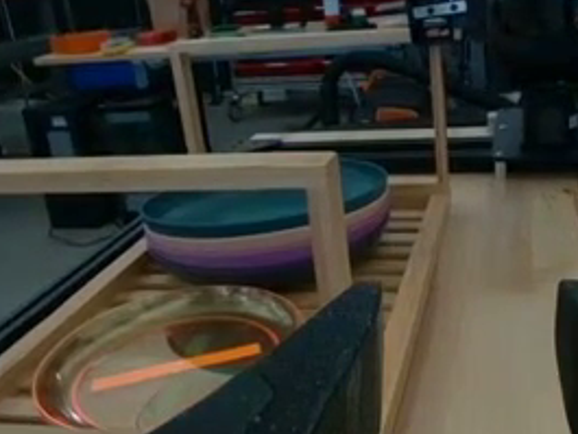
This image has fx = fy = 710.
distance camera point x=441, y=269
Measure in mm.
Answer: Point x=441, y=269 sits about 550 mm away.
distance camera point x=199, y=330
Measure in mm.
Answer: Point x=199, y=330 sits about 497 mm away.
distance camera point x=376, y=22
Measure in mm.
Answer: Point x=376, y=22 sits about 3170 mm away.
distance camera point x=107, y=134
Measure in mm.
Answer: Point x=107, y=134 sits about 3317 mm away.
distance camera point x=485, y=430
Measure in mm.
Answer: Point x=485, y=430 sits about 366 mm away.
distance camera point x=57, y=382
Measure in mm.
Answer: Point x=57, y=382 sits about 463 mm away.
